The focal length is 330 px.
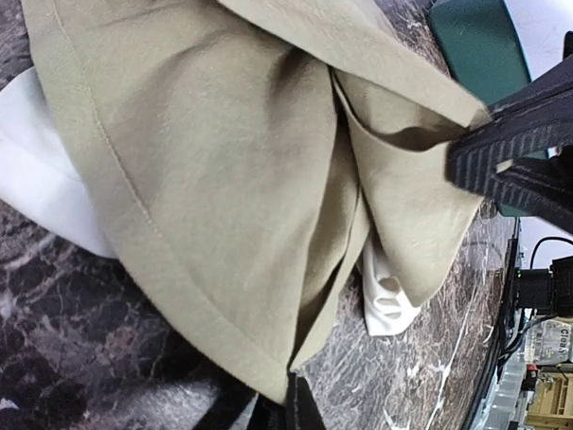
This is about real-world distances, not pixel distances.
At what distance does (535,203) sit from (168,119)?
119 millimetres

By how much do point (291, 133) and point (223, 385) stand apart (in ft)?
0.26

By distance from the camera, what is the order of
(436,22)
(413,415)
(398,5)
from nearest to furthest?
(413,415)
(398,5)
(436,22)

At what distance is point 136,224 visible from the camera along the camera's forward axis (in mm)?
69

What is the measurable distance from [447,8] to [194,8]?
0.939ft

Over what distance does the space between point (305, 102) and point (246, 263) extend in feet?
0.17

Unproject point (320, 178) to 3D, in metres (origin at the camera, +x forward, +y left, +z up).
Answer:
(0.100, -0.011, 0.011)

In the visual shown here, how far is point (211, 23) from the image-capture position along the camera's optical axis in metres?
0.09

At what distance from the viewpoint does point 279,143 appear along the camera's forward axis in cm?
9.5

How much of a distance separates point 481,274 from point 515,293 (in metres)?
0.19

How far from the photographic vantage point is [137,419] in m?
0.07

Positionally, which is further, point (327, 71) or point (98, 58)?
point (327, 71)

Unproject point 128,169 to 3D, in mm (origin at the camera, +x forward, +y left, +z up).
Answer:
(68, 36, 11)

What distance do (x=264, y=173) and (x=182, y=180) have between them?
2.5 centimetres

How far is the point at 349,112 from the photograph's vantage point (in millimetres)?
100

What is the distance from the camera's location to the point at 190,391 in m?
0.08

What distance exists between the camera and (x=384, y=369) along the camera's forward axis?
0.15 meters

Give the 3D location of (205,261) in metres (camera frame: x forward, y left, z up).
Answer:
(0.078, 0.020, -0.012)

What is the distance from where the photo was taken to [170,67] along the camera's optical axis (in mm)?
77

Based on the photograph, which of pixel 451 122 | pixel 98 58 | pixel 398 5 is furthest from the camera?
pixel 398 5

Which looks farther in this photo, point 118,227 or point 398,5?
point 398,5

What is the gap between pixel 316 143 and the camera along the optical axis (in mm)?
99
